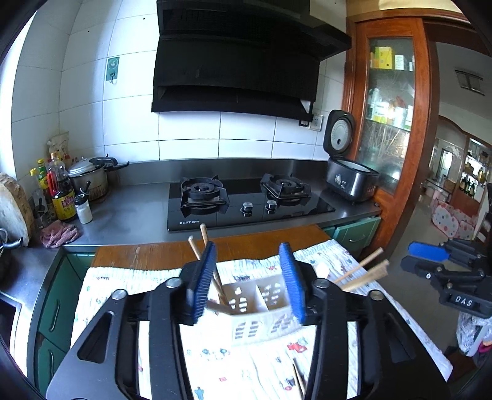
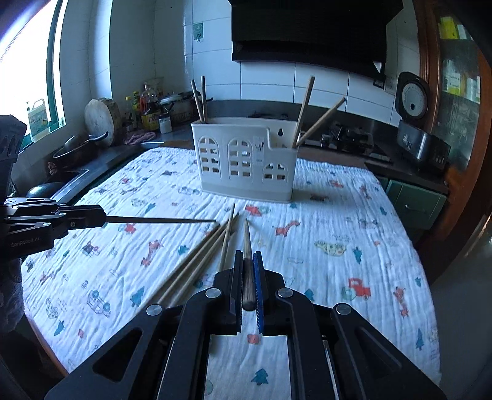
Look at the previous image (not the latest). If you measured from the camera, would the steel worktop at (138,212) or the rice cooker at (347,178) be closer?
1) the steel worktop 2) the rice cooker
1
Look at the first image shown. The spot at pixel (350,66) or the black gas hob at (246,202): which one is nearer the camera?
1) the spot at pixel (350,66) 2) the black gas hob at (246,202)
2
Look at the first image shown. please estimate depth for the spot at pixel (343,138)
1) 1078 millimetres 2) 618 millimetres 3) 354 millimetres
1
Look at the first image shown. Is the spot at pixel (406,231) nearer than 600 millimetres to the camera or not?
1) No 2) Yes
1
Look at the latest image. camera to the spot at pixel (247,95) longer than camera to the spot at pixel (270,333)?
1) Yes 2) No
1
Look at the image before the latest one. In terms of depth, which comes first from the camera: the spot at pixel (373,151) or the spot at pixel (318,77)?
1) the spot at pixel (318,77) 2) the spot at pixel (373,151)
1
